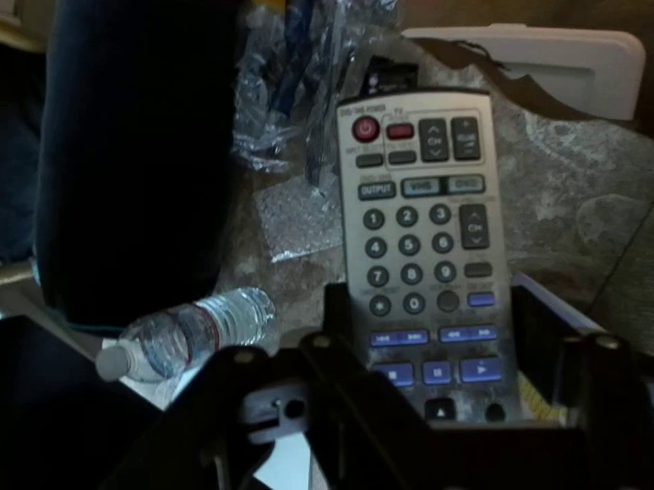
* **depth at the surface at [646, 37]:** 82 centimeters
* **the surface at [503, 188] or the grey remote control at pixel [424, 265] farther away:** the surface at [503, 188]
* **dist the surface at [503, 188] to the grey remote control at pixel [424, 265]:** 30 centimeters
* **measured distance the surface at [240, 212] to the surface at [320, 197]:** 12 centimeters
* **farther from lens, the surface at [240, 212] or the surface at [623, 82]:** the surface at [623, 82]
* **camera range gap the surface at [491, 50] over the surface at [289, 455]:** 22 centimeters
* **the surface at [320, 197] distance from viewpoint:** 51 centimeters
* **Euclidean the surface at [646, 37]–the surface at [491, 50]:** 26 centimeters
